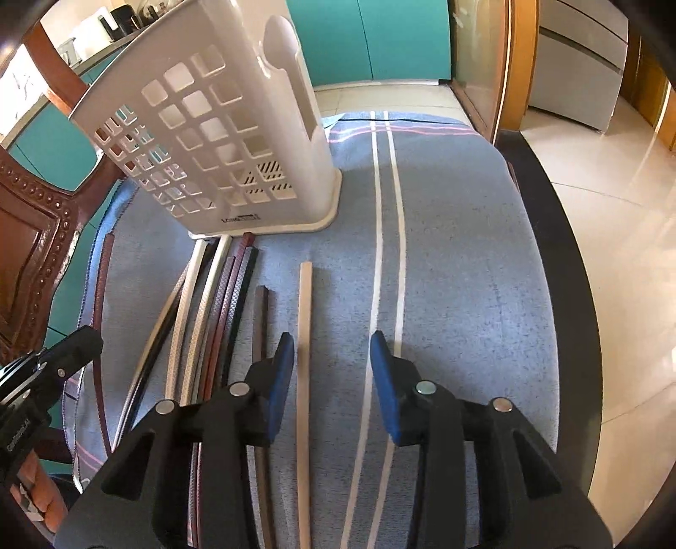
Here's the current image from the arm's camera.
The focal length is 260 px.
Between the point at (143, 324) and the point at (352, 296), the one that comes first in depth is the point at (352, 296).
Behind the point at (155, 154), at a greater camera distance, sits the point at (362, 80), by 96.5 cm.
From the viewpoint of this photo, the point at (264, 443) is 6.6 cm away.
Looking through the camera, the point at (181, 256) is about 19.4 cm away.
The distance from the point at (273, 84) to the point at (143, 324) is 19.9 cm.
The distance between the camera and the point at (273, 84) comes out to 8.5 cm.
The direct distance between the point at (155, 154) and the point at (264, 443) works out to 15.9 cm.
